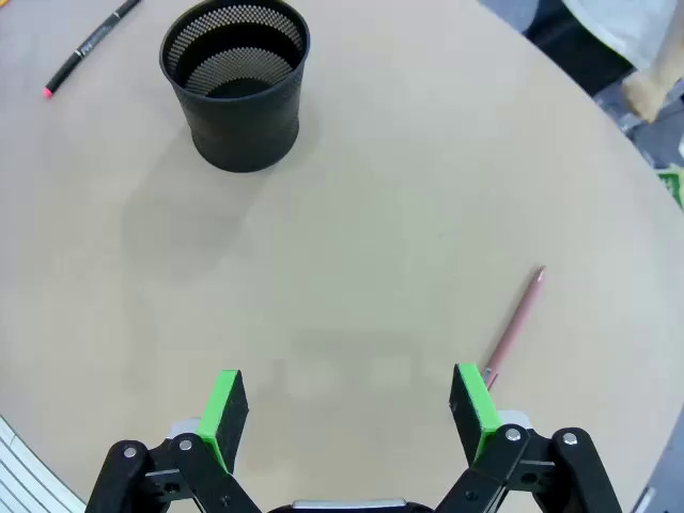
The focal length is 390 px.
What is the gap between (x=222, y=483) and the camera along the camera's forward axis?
0.082 metres

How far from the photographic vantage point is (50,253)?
240mm

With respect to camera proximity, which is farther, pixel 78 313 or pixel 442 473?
pixel 442 473

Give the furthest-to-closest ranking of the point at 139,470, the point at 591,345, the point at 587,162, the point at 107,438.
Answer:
the point at 587,162
the point at 591,345
the point at 107,438
the point at 139,470

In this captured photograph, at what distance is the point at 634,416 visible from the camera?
0.297 metres

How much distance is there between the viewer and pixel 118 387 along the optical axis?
0.236 m

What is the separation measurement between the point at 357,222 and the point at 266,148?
3.30 inches

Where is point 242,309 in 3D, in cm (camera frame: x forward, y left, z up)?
(25.9, 6.8, -3.0)

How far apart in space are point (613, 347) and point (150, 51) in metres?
0.502

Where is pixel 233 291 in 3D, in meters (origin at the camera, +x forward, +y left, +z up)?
(0.260, 0.075, -0.018)

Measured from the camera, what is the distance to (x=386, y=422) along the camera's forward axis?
0.861 feet

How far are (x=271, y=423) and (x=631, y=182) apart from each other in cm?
42.3

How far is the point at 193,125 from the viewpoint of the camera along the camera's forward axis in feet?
0.719

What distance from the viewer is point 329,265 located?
0.272 meters

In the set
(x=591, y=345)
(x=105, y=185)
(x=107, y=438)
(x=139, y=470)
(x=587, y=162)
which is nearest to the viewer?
(x=139, y=470)

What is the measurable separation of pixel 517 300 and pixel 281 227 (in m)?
0.193

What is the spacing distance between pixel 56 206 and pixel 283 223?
0.186 meters

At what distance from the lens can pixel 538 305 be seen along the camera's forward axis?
29.4 cm

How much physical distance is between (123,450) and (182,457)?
0.017 meters

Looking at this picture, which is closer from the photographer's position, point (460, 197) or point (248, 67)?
point (248, 67)

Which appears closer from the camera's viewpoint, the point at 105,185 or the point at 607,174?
the point at 105,185

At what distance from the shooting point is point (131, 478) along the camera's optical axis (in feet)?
0.256

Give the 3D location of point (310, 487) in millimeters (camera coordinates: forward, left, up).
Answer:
(247, 23, -159)
